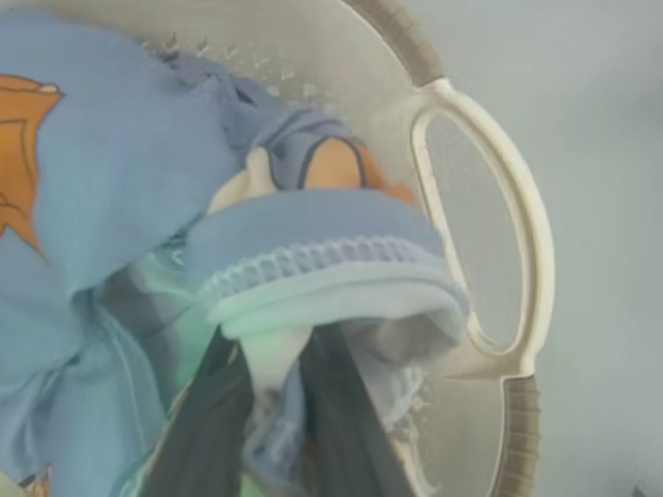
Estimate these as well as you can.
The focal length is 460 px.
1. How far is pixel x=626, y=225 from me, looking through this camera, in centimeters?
50.8 centimeters
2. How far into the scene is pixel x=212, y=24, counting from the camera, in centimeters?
16.4 centimeters
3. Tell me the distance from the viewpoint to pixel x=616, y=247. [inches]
19.3 inches
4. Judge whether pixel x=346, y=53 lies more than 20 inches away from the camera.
no
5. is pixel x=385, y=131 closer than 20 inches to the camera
yes
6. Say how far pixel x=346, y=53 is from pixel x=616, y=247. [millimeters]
430 millimeters
